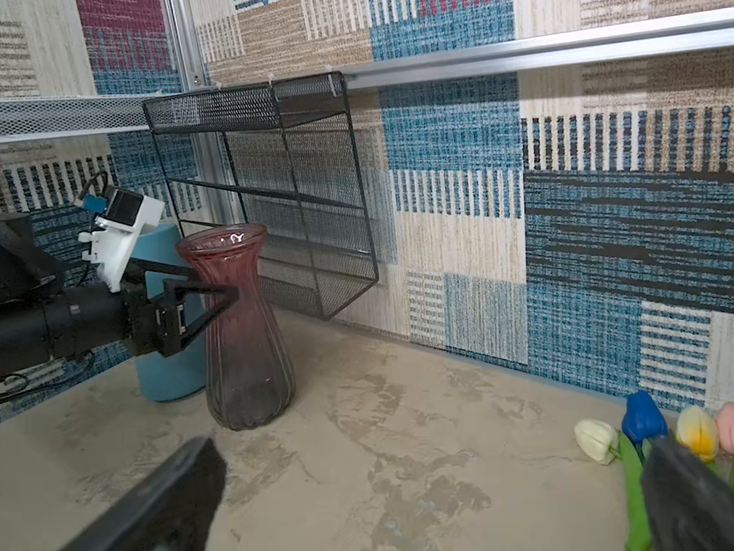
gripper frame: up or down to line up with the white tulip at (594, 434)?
Down
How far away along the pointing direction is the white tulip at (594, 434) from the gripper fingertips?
Approximately 23.2 centimetres
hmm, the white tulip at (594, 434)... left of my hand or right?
Right
